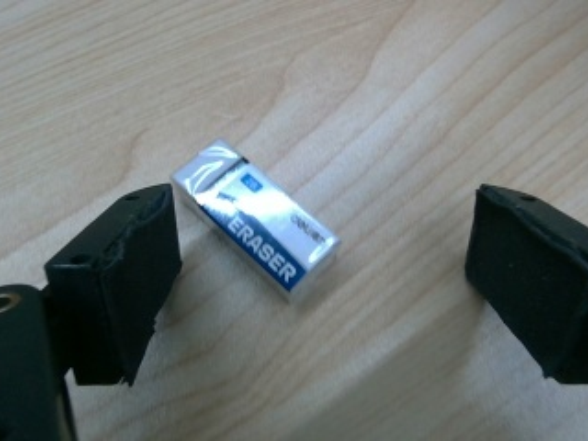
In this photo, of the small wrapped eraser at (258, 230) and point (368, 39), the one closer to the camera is the small wrapped eraser at (258, 230).
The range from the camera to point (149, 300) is 7.8 cm.
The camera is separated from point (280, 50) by 13.3 cm.
